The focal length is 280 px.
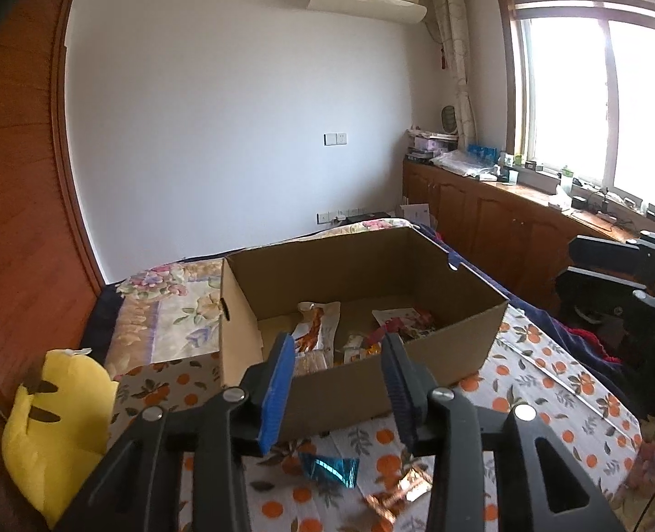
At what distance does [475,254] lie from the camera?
1623 mm

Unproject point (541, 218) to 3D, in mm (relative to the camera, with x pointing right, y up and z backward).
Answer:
(1061, 242, -1083)

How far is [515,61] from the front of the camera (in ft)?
3.831

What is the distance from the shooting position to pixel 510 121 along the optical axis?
141.9cm

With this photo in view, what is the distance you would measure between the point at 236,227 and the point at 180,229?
1.373 feet

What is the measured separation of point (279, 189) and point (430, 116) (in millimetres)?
1401

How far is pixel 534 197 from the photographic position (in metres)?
1.173

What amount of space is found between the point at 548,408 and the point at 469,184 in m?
1.576

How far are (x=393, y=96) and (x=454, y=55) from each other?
604 mm

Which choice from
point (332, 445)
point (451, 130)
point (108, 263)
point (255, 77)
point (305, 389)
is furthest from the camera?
point (451, 130)

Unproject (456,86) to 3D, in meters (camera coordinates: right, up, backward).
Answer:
(0.932, 1.325, -1.591)

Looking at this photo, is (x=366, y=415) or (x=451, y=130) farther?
(x=451, y=130)

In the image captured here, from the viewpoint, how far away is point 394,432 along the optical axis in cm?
26.5

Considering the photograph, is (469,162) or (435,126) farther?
(435,126)

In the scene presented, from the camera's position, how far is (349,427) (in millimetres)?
276

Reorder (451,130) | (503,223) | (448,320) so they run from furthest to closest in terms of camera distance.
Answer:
1. (451,130)
2. (503,223)
3. (448,320)

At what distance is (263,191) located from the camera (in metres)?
1.880

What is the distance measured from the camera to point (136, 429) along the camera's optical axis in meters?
0.058

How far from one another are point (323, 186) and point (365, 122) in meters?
0.582

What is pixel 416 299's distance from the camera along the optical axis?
0.454 meters

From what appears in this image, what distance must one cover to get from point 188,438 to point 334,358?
0.298 metres

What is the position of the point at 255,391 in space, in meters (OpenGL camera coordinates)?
(-0.024, -0.041, -0.083)
